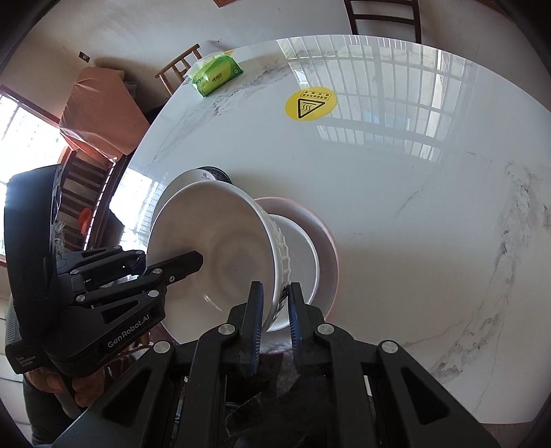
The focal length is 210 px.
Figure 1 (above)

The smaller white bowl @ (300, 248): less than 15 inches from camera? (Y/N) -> Y
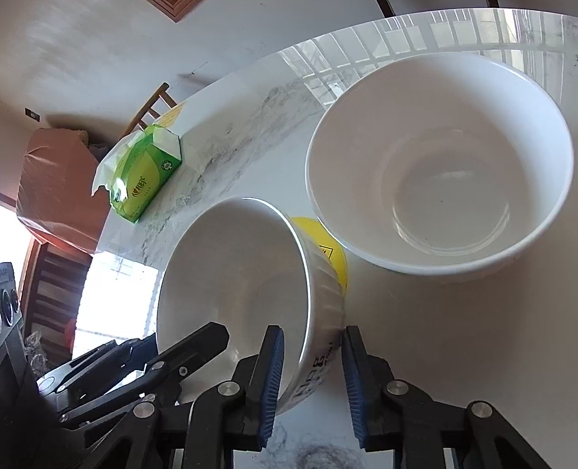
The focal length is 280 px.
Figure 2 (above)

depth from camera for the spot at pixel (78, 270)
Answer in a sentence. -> It's 86.0 inches away.
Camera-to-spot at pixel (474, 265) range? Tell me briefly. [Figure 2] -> Somewhere near 2.7 inches.
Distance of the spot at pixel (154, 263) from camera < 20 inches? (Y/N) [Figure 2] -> Y
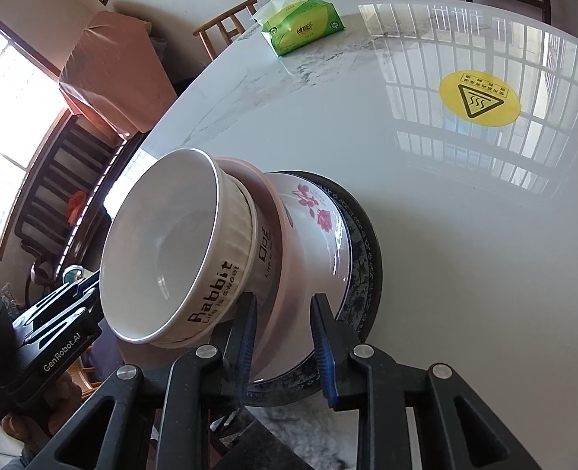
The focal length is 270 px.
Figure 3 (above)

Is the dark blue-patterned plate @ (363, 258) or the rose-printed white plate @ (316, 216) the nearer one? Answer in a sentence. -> That would be the dark blue-patterned plate.
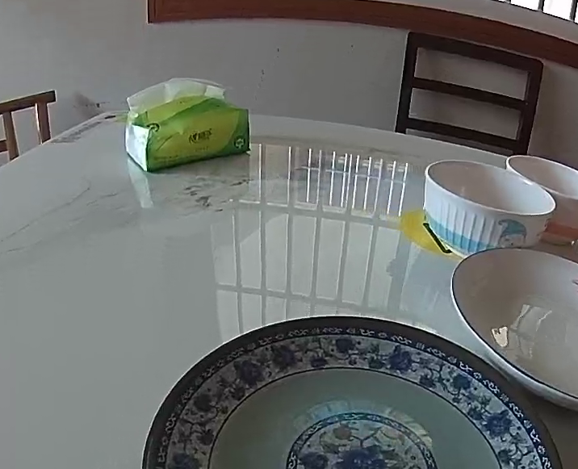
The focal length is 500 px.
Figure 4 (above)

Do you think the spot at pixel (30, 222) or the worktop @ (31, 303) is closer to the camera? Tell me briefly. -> the worktop @ (31, 303)
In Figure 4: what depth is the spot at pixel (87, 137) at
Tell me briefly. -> Roughly 28.1 inches from the viewpoint.
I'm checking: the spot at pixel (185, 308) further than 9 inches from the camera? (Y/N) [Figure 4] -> Y
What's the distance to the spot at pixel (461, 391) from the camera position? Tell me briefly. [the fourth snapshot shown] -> About 9.6 inches from the camera.
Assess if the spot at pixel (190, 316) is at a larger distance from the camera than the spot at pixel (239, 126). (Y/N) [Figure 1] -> N
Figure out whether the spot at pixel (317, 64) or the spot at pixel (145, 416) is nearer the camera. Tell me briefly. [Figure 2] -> the spot at pixel (145, 416)
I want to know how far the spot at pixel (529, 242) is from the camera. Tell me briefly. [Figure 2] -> Around 2.3 inches.
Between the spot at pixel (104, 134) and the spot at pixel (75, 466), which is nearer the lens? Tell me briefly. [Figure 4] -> The spot at pixel (75, 466), I think.
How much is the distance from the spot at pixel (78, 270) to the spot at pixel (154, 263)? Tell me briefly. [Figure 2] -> Straight line: 105.0 inches.
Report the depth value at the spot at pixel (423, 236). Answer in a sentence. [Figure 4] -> The depth is 17.0 inches.
